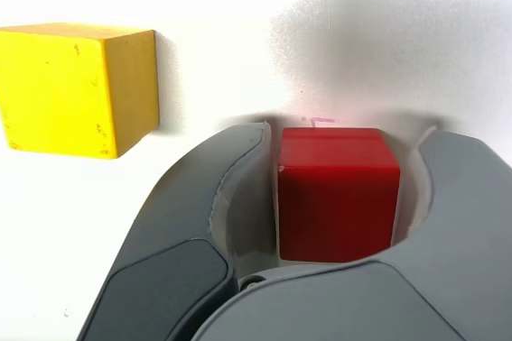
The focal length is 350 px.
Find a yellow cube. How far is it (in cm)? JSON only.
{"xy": [70, 90], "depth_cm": 11.3}
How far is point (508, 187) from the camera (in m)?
0.08
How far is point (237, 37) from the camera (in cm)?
13.9
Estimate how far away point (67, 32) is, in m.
0.12
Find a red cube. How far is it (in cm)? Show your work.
Position in the image: (339, 195)
Endpoints: (277, 194), (397, 194)
Span in pixels = 397 − 277 = 120 px
Actual span ≈ 3.9 cm
Distance from the camera = focal length × actual span ÷ span in pixels = 350 × 3.9 ÷ 120 = 11.4 cm
